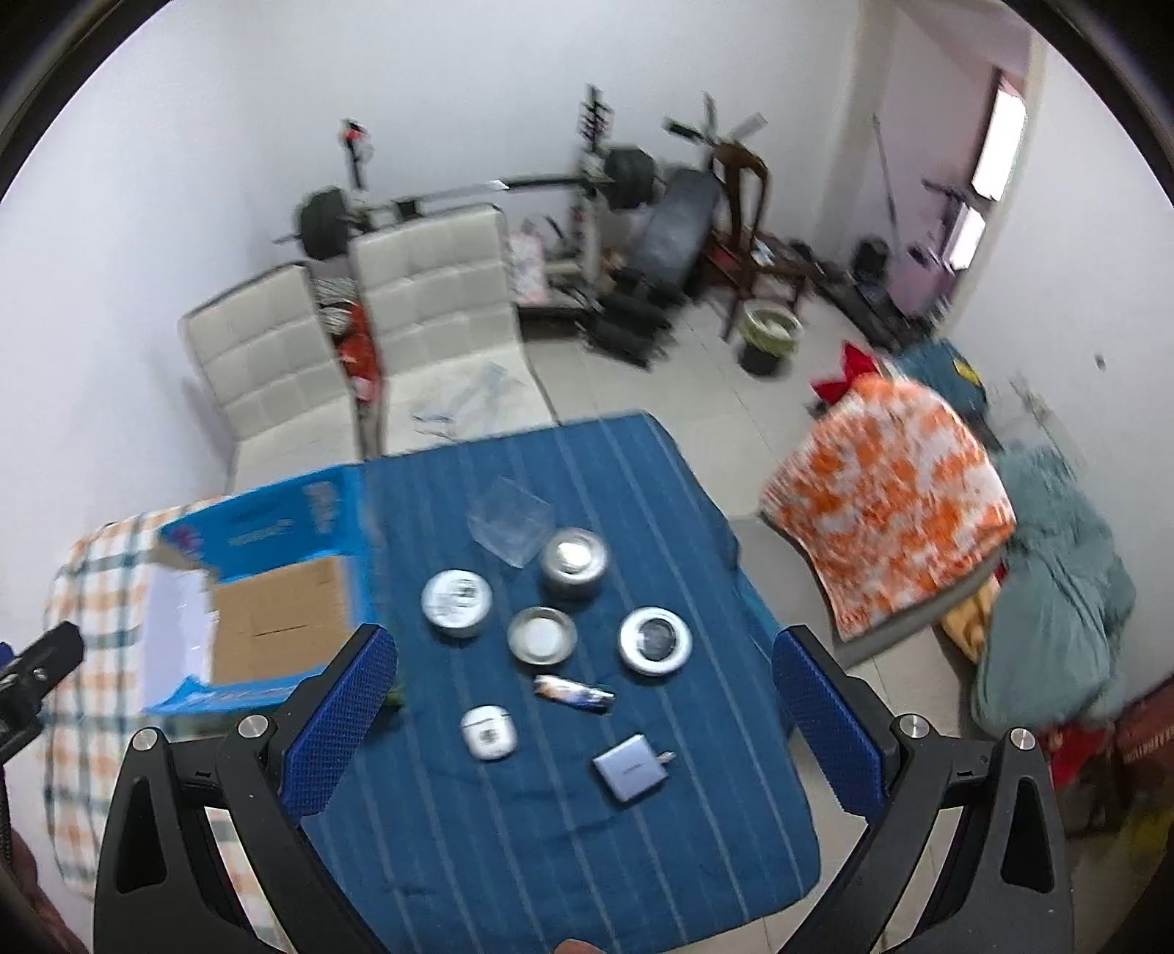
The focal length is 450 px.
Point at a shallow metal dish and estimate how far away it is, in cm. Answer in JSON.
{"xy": [541, 635], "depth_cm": 45.5}
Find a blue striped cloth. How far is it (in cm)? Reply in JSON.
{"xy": [588, 845], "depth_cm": 34.4}
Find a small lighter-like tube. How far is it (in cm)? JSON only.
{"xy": [574, 692], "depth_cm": 43.0}
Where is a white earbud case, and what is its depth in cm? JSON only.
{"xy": [489, 731], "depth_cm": 39.8}
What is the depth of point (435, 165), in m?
1.524
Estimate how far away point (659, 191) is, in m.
1.586
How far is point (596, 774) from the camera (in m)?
0.387
